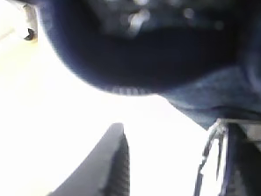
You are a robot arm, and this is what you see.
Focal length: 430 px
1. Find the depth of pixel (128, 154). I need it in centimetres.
~11.5 centimetres
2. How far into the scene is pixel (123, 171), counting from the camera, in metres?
~0.109 metres
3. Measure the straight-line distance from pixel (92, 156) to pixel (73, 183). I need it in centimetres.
~1.2 centimetres
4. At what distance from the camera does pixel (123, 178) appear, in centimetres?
~10.9 centimetres
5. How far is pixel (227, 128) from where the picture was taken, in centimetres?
~11.1 centimetres
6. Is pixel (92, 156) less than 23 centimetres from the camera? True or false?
True
